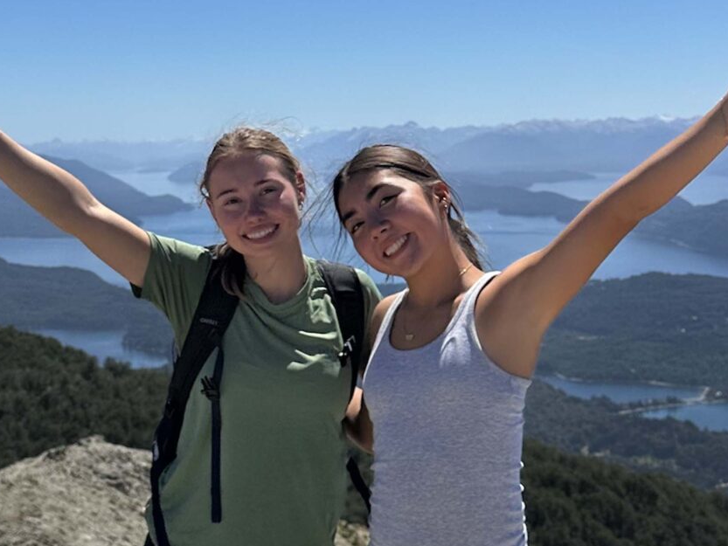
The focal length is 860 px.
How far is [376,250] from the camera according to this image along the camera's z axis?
260cm

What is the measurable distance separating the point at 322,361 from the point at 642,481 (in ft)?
76.2

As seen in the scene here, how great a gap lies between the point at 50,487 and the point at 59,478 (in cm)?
42

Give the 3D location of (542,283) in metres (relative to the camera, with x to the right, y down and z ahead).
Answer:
(0.48, 0.03, 2.32)

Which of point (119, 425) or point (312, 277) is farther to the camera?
point (119, 425)

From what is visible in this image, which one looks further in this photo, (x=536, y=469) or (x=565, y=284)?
(x=536, y=469)

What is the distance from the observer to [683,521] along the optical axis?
2294 centimetres

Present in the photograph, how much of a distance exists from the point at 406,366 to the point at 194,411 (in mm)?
700

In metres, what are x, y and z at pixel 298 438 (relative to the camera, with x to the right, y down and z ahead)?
(-0.20, 0.50, 2.60)

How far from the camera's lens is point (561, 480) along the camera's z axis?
71.8ft

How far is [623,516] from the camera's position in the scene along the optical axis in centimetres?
2106

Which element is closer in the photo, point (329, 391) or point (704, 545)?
point (329, 391)

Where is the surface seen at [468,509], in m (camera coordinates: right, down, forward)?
(0.29, 0.65, 2.36)

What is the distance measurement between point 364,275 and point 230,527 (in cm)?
99

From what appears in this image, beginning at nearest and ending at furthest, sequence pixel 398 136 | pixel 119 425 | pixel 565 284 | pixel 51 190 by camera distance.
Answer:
1. pixel 565 284
2. pixel 51 190
3. pixel 398 136
4. pixel 119 425

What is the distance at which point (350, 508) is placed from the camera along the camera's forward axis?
41.7 feet

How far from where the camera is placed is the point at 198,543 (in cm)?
262

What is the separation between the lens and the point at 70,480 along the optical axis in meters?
9.08

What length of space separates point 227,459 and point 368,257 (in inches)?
29.4

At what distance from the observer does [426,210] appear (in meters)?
2.62

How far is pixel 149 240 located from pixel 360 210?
2.31ft

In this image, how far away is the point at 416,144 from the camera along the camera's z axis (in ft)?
10.1

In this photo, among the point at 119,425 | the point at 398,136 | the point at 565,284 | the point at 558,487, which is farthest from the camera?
the point at 558,487
